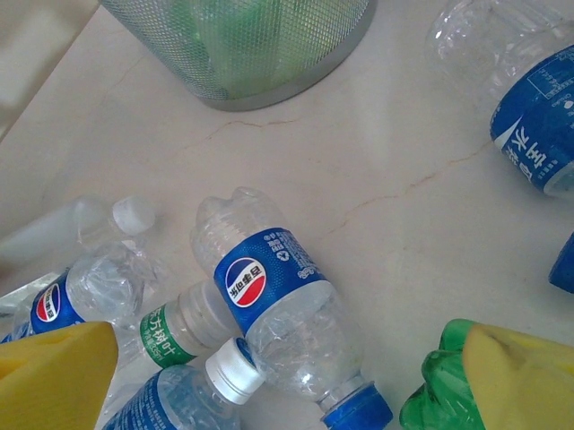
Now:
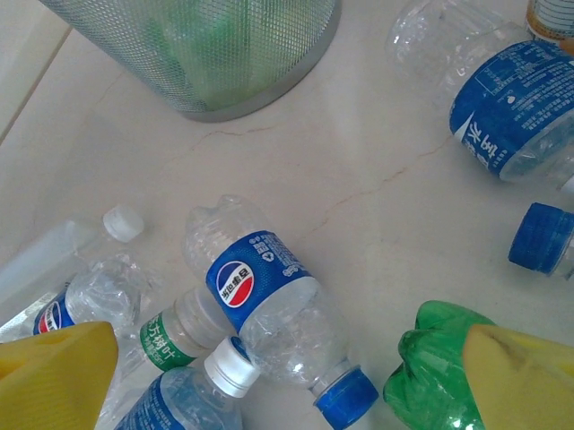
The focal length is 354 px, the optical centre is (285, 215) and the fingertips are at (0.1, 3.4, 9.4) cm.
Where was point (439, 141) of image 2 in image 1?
[475, 147]
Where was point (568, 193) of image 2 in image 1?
out of view
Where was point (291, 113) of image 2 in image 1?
[316, 107]
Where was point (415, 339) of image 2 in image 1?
[441, 360]
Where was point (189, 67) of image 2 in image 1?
[214, 51]
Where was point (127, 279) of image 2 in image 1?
[132, 267]
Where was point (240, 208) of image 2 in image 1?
[256, 202]
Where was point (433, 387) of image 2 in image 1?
[460, 417]
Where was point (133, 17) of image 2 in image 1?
out of view
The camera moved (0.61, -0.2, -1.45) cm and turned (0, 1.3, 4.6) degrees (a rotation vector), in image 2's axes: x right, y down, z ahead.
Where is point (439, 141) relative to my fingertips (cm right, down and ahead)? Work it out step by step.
In image 1: (475, 147)
Lens distortion: small
Corrected for the turn = (475, 147) rotated by (0, -1.3, -4.6) degrees = (459, 133)
Shift in x = 459 - 439 = 20 px
Pixels from centre = 459 - 285 = 174 px
Depth = (focal length * move right - pixels from centre * move ahead) / shift = (354 * 0.61 - 174 * (-1.45)) / 20 = (215.94 - (-252.3)) / 20 = 468.24 / 20 = 23.4 cm
Right of the camera = (x - centre x) * depth / focal length = (439 - 285) * 23.4 / 354 = 10.2 cm
Down from the camera = (y - centre y) * depth / focal length = (141 - 215) * 23.4 / 354 = -4.9 cm
Offset = (right, down, depth) - fingertips = (10.2, -4.9, 23.4) - (0.1, 3.4, 9.4) = (10.1, -8.3, 14.0) cm
Between the fingers? no
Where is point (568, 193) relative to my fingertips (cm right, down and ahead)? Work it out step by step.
In image 1: out of view, so can't triangulate
Depth by eye ~ 17.3 cm
Right of the camera ~ 14.0 cm
Down from the camera ~ -1.0 cm
Offset = (right, down, depth) - fingertips = (14.0, -1.0, 17.3) - (0.1, 3.4, 9.4) = (13.9, -4.4, 7.9) cm
Between the fingers? no
